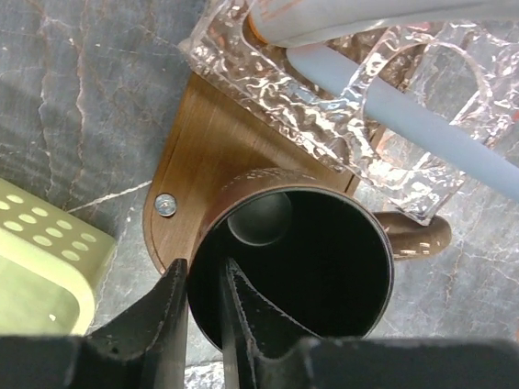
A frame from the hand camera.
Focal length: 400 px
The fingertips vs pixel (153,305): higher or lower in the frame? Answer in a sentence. In the frame, the fingertips appear higher than pixel (153,305).
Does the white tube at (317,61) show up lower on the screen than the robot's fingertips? No.
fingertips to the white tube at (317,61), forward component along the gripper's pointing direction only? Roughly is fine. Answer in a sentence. The forward distance from the fingertips along the gripper's axis to the white tube at (317,61) is 3 cm.
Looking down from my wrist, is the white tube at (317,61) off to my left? no
